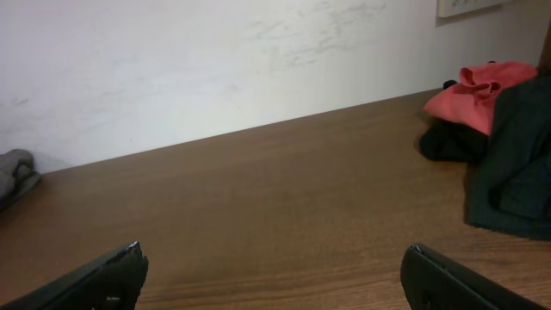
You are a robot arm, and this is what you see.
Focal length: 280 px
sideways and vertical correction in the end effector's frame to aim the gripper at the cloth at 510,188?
right by 24.9cm, then down by 8.2cm
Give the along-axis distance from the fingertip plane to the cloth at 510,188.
18.0cm
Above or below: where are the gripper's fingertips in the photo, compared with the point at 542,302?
above
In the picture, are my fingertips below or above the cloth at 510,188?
below
